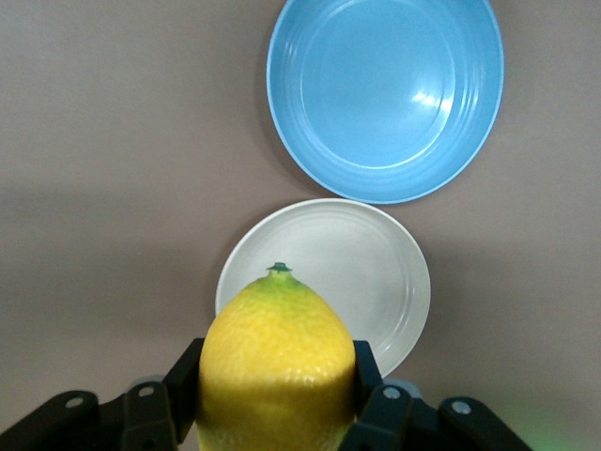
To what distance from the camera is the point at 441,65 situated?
30.8 centimetres

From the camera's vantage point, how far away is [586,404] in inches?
16.72

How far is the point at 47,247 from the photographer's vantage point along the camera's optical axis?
31.0 centimetres

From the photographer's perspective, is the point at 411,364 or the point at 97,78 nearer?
the point at 97,78

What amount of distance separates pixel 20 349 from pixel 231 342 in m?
0.323

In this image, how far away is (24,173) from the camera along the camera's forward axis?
295mm

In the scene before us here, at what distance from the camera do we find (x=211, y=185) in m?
0.316

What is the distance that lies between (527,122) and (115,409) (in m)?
0.382

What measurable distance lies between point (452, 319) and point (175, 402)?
1.060 ft

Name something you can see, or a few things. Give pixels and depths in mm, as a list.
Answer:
- yellow lemon (275, 366): 108 mm

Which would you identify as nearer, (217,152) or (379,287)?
(217,152)

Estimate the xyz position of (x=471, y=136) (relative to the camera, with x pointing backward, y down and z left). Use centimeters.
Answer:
(-31.3, -8.0, -14.6)

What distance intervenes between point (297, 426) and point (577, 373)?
0.453 meters

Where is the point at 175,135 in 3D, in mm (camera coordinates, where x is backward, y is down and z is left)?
(-302, -78, 107)

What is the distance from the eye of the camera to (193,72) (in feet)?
0.962

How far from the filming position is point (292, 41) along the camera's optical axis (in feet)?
0.924

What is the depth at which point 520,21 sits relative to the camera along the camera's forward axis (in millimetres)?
315

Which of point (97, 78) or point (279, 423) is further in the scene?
point (97, 78)
